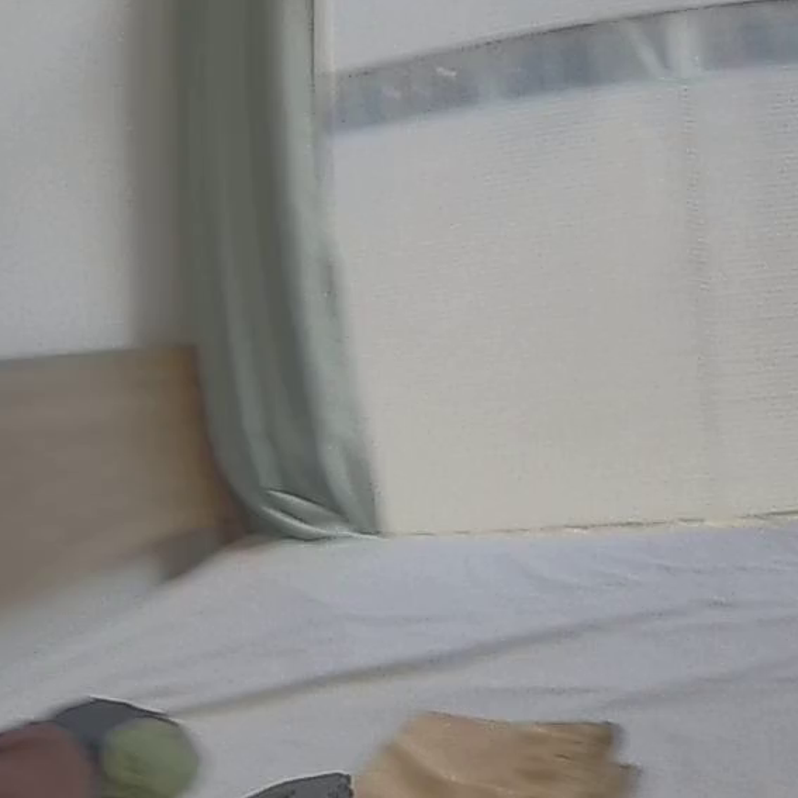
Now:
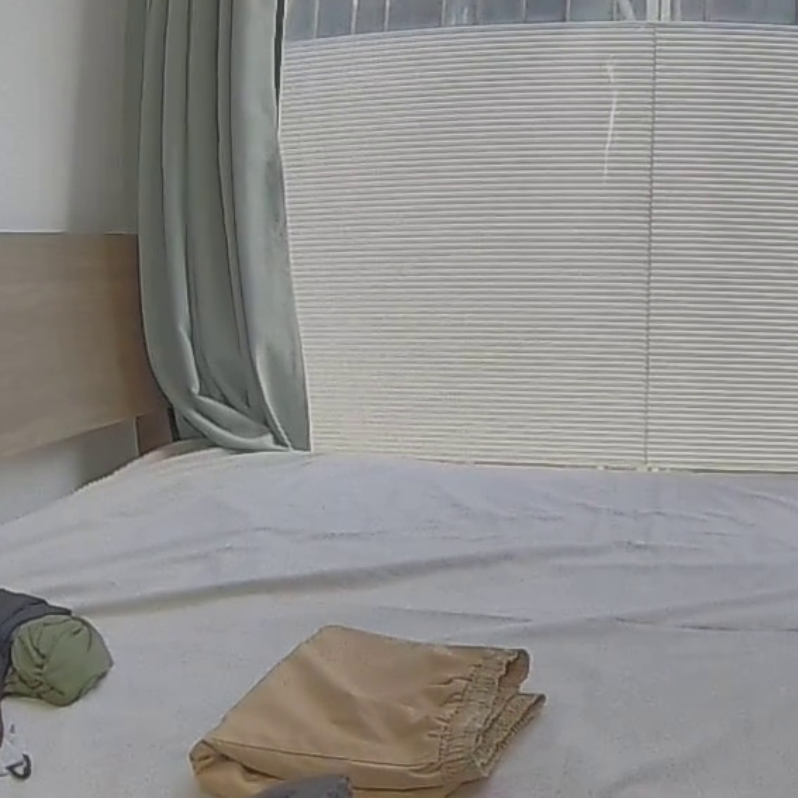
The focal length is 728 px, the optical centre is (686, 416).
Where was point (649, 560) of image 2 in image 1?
[733, 615]
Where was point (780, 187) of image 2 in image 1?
out of view
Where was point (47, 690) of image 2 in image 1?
[140, 793]
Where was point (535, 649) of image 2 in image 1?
[626, 719]
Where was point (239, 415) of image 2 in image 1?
[315, 507]
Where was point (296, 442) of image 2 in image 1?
[372, 528]
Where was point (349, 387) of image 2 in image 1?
[423, 467]
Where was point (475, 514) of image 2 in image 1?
[556, 583]
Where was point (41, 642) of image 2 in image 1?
[132, 746]
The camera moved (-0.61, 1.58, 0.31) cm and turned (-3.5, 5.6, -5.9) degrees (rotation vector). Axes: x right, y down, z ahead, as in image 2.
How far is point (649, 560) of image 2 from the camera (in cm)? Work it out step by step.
Same point in image 1: (733, 615)
Lens distortion: small
With the camera's turn undone = (733, 615) rotated by (3.5, -5.6, 5.9) degrees = (644, 568)
Parallax in y = 568 − 560 = 8 px, too small to triangulate
Estimated depth ≈ 101.2 cm
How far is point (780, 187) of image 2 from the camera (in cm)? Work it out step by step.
Same point in image 1: out of view, so can't triangulate
Estimated depth ≈ 155.9 cm
